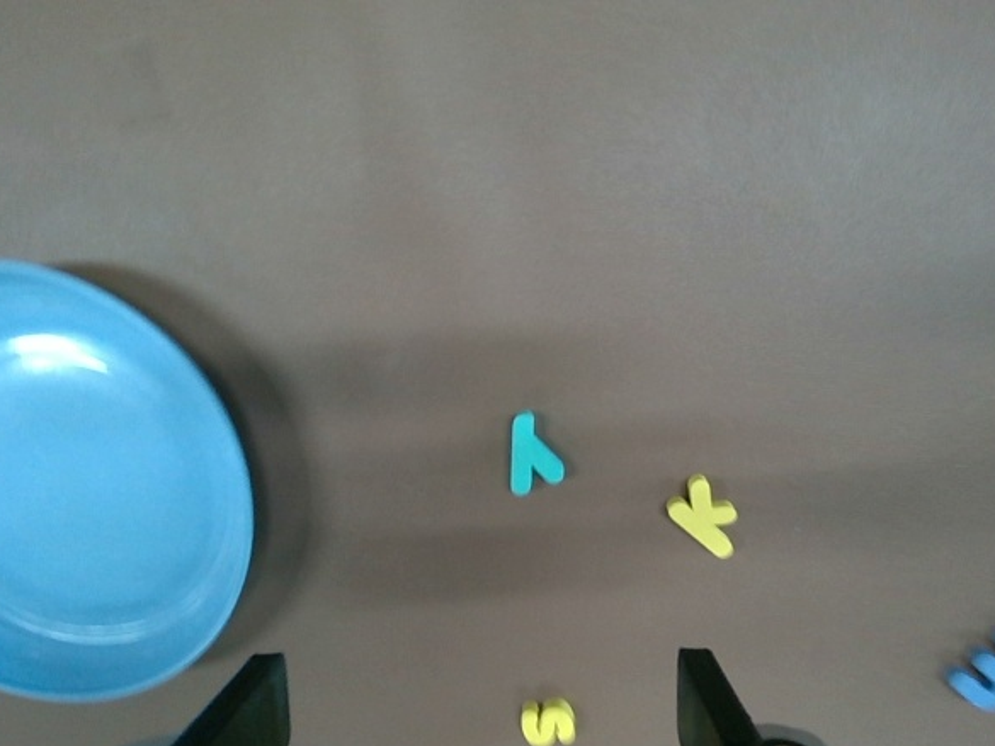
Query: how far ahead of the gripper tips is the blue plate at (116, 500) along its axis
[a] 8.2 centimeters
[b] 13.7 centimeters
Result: b
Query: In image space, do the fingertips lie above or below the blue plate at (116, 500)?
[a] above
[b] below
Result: b
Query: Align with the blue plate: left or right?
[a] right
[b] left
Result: b
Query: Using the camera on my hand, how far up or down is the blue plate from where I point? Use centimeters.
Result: Up by 1.1 centimeters.
